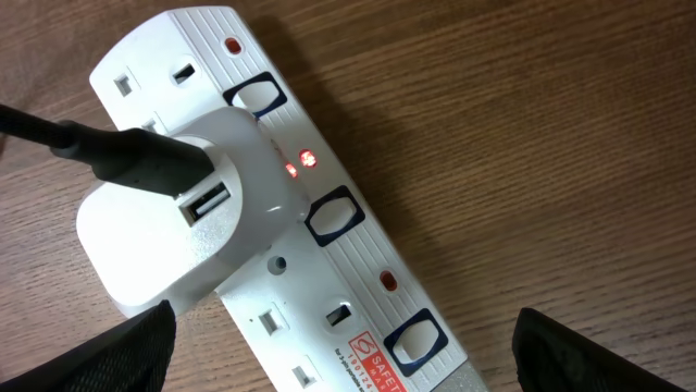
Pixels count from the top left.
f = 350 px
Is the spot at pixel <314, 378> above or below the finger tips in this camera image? The spot at pixel <314, 378> appears below the finger tips in the camera image.
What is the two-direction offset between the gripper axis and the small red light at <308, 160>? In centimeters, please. It's 1.4 centimeters to the left and 2.7 centimeters up.
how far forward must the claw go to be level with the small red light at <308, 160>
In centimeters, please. Approx. 5.5 centimeters.
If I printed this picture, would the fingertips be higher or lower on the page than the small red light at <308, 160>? The fingertips are lower in the picture.
